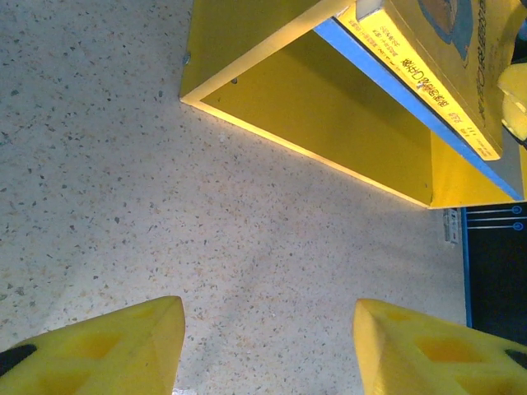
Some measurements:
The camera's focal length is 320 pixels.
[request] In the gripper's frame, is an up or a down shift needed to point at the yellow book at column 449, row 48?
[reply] It's up in the gripper's frame.
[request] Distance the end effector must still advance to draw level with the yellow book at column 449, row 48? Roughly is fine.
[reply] About 16 cm, forward only.
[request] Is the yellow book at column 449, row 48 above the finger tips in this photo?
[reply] Yes.
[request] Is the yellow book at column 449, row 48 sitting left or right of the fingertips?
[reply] My answer: right.
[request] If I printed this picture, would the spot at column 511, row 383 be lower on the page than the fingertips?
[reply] Yes.
